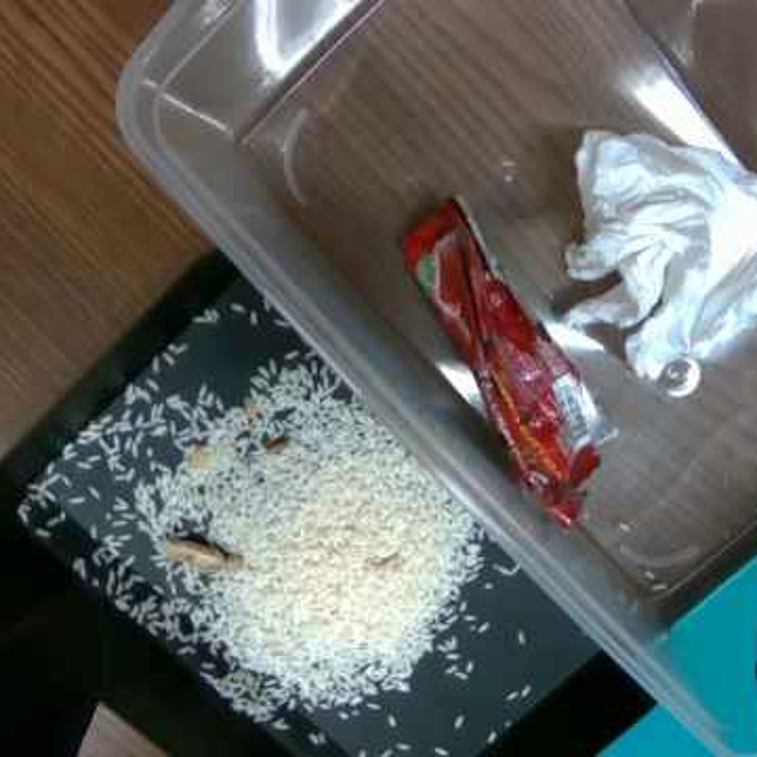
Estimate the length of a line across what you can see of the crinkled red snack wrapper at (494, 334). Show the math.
Actual size ≈ 13.1 cm
Edge pixels: (426, 220), (582, 479)
Apparent size = √((582 − 426)² + (479 − 220)²) = 302 px
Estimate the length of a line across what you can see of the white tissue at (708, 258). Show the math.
Actual size ≈ 8.0 cm
Edge pixels: (698, 357), (720, 154)
Apparent size = √((720 − 698)² + (357 − 154)²) = 204 px
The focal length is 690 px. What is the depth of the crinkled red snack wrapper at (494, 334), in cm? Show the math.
Depth = focal length × actual size / apparent size = 690 × 13.1 / 302 = 29.9 cm
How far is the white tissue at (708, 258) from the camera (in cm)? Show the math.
Depth = focal length × actual size / apparent size = 690 × 8.0 / 204 = 27.1 cm
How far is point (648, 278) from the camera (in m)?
0.249
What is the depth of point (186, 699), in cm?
32.6
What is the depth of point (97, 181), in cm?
28.6
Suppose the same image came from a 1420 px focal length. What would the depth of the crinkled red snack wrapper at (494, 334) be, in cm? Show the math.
Depth = focal length × actual size / apparent size = 1420 × 13.1 / 302 = 61.6 cm
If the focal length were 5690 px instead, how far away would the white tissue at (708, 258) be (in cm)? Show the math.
Depth = focal length × actual size / apparent size = 5690 × 8.0 / 204 = 223.1 cm
